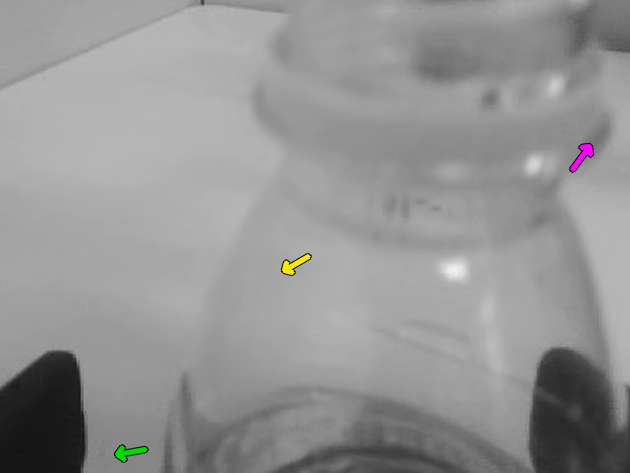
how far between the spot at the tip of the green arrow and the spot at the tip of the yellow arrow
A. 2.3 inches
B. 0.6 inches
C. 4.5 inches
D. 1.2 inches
C. 4.5 inches
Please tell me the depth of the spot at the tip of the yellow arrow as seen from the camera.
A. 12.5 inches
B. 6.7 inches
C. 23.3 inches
A. 12.5 inches
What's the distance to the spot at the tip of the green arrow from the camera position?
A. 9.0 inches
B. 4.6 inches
A. 9.0 inches
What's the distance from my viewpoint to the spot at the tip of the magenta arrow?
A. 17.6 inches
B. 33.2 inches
A. 17.6 inches
